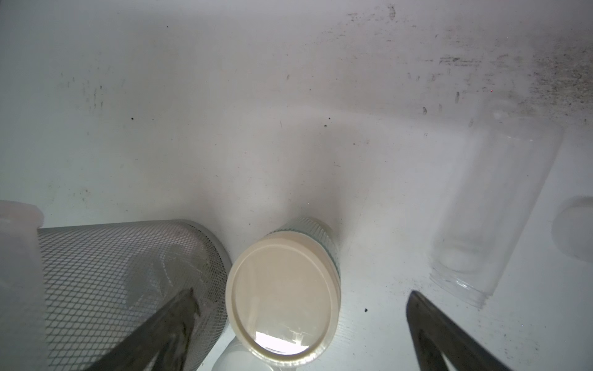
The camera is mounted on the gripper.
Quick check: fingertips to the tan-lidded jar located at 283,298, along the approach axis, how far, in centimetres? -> Approximately 3.0 cm.
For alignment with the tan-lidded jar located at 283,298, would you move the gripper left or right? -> Left.
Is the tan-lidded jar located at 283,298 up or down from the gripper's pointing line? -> Down.
